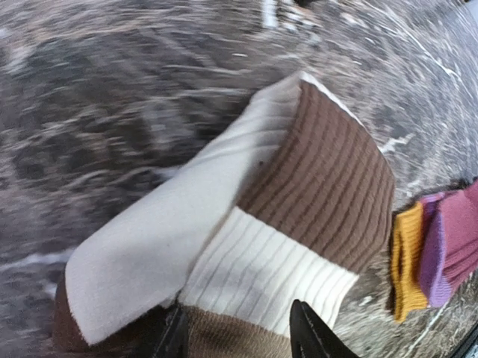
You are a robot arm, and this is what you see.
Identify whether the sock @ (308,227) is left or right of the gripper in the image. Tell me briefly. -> The sock @ (308,227) is positioned to the gripper's right.
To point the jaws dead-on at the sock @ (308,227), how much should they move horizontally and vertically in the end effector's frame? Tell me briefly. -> It's 29 millimeters right and 24 millimeters up.
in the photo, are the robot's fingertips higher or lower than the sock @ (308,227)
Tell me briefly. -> The robot's fingertips are lower in the photo.
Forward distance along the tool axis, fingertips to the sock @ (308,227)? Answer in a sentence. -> Depth-wise, along the approach, the sock @ (308,227) lies in front of the fingers by 25 millimeters.
